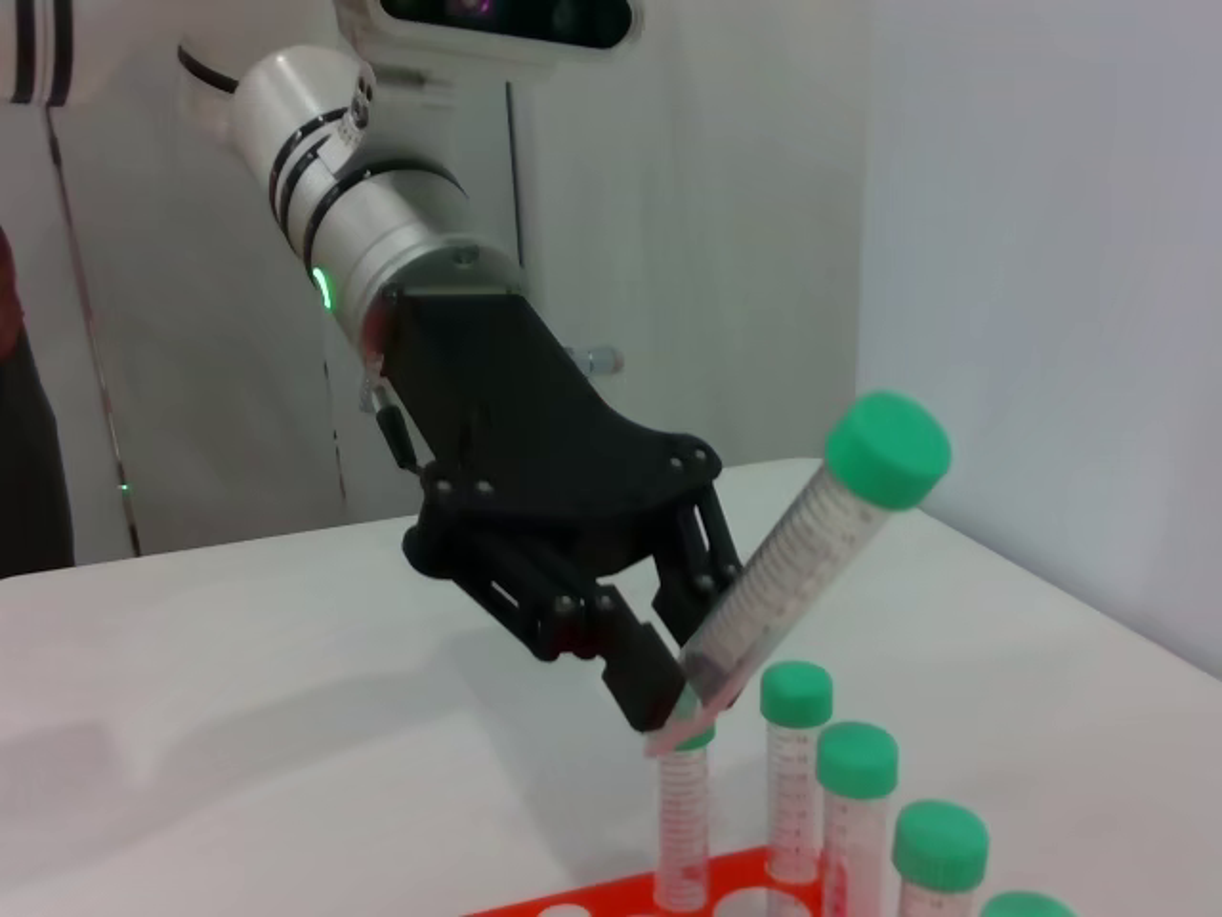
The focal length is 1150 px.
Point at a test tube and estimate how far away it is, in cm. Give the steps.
Position in the image: (680, 883)
Opposite edges: (659, 820), (707, 822)
Span in the image = sqrt((707 - 659)**2 + (822 - 820)**2) = 48 px
Actual span ~ 1.4 cm
Distance from the camera = focal length * actual span / span in the image = 1150 * 1.4 / 48 = 33.5 cm
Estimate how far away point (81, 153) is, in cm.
199.6
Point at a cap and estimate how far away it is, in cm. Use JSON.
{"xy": [940, 854], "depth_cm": 26.1}
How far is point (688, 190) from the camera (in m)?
1.44
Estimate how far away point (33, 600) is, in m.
0.69
